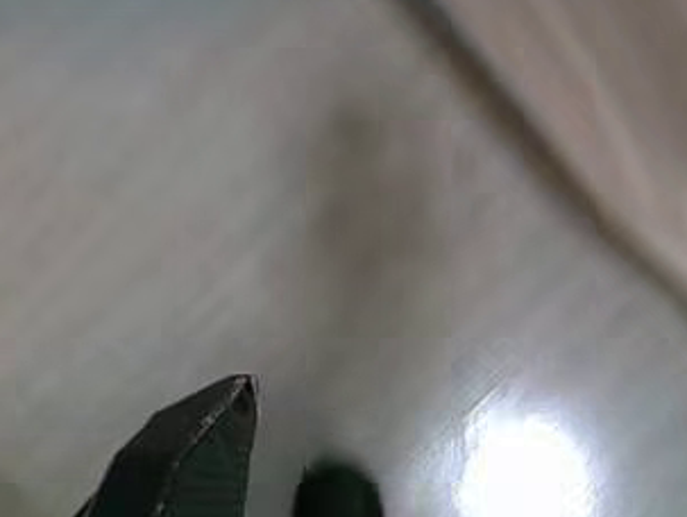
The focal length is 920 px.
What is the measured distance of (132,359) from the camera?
68.8 centimetres

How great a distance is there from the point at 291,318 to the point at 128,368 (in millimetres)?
124

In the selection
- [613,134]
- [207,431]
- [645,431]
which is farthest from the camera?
[645,431]

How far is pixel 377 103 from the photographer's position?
0.69 meters

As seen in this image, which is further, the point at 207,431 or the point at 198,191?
the point at 198,191

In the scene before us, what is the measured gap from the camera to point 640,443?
620 millimetres

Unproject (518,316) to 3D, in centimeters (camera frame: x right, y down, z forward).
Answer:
(12.5, 4.1, 64.8)

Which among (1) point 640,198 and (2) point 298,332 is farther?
(2) point 298,332

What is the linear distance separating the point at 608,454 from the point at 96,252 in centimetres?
40.5

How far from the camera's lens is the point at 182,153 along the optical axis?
719 mm

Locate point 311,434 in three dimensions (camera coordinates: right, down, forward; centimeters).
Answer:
(-2.2, 12.6, 66.1)

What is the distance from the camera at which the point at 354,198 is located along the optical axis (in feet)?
2.24

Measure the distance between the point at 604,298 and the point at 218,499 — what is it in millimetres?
579

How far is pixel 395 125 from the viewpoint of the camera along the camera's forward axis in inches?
27.01

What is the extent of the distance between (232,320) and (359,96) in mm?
191

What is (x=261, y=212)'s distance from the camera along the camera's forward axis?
27.29 inches

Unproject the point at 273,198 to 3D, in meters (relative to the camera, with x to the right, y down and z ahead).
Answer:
(-0.051, -0.044, 0.694)

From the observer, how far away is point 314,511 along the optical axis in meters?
0.64

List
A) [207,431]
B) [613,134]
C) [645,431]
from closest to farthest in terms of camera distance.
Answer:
[207,431], [613,134], [645,431]

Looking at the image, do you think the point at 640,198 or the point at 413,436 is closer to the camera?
the point at 640,198

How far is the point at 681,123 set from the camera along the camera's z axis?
30.9 cm

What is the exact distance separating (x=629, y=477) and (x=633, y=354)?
3.37 inches

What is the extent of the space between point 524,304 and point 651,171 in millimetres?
304
